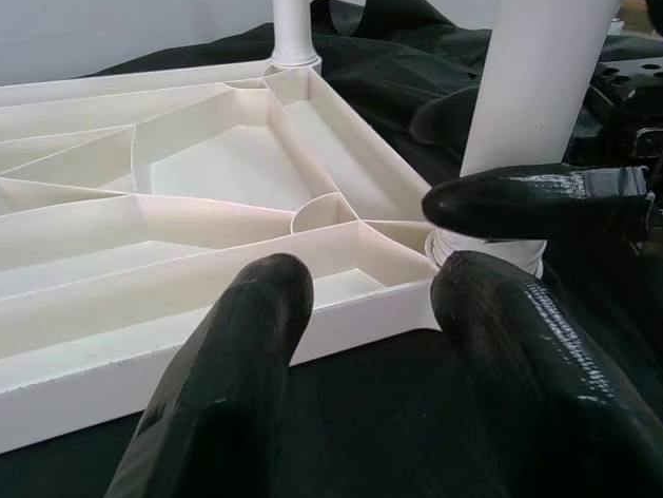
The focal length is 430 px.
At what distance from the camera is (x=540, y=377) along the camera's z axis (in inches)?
2.04

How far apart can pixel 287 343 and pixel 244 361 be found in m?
0.019

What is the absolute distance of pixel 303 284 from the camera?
88 mm

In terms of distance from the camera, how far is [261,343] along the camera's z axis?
6.0cm

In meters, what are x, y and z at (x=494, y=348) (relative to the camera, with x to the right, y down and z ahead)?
(0.023, 0.014, 0.061)

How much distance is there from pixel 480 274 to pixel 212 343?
0.045 meters

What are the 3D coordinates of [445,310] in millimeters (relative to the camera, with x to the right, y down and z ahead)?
(22, 12, 84)

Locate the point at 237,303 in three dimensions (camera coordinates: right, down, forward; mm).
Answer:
(-14, 8, 65)

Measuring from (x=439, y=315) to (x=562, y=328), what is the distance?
3.4 centimetres

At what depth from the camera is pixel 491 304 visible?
6.5cm

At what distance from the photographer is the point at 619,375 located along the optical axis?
51 millimetres

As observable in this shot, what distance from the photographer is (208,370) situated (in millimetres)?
53

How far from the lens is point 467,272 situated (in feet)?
0.251

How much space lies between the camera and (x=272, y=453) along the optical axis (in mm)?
61

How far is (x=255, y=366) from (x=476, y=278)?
4.0cm

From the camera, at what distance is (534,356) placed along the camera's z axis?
0.053 metres
